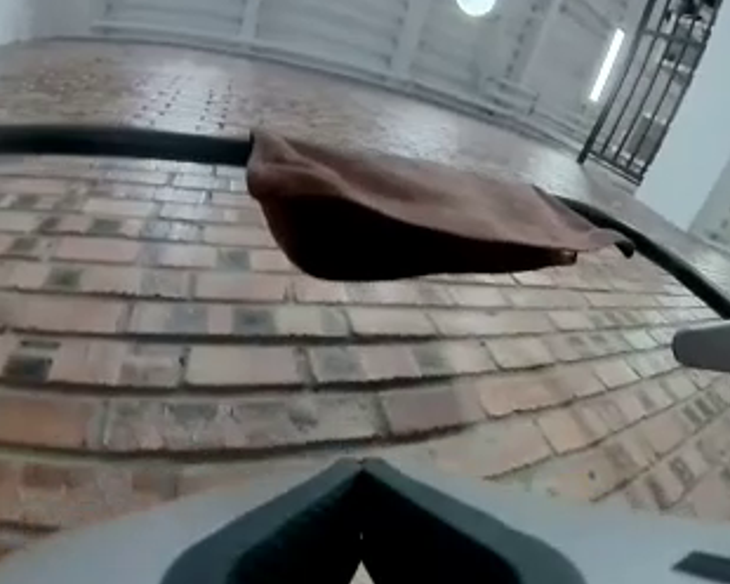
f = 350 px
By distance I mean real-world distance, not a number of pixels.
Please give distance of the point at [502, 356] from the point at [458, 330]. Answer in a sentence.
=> A straight line from the point at [502, 356] to the point at [458, 330] would be 7.0 centimeters long.
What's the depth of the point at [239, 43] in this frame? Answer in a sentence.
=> The point at [239, 43] has a depth from the camera of 326.2 centimeters.
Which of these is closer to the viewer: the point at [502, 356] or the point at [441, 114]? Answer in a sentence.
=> In the comparison between the point at [502, 356] and the point at [441, 114], the closer to the camera is the point at [502, 356].
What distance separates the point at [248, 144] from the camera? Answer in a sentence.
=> From the viewpoint of this photo, the point at [248, 144] is 24.3 centimeters away.
